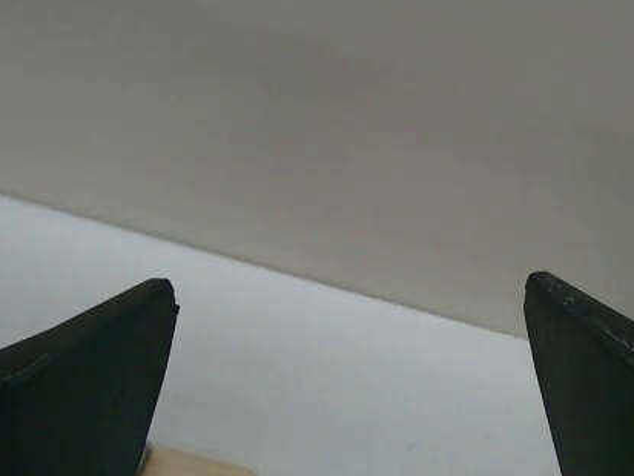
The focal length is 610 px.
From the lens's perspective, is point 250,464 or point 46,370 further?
point 250,464

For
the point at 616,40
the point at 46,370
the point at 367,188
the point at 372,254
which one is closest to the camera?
the point at 46,370

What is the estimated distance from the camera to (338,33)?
0.49 m

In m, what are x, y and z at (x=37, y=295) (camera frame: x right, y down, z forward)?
(-0.272, 0.056, 0.620)

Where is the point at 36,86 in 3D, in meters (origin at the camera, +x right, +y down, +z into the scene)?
(-0.265, -0.144, 0.590)

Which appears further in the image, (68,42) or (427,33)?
(68,42)

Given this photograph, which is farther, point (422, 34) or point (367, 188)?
point (367, 188)

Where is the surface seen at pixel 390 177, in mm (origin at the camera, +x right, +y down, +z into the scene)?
(71, -59, 580)

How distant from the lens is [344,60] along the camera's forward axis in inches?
19.94

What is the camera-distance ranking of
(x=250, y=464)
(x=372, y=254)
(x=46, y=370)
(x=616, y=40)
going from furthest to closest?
(x=372, y=254) > (x=250, y=464) > (x=616, y=40) > (x=46, y=370)

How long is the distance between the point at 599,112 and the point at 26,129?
54.8 cm

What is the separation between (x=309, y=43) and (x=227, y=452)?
358 mm

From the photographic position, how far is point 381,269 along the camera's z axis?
0.67 meters

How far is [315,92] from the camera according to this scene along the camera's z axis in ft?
1.75

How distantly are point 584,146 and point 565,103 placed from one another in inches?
1.90

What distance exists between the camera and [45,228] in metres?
0.68

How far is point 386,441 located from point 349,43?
365mm

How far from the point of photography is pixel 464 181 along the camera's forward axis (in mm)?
567

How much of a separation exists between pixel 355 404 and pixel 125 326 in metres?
0.50

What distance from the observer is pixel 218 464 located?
0.47m

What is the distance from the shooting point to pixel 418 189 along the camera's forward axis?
584mm

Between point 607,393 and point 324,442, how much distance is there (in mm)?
500

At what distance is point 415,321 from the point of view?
68.7cm
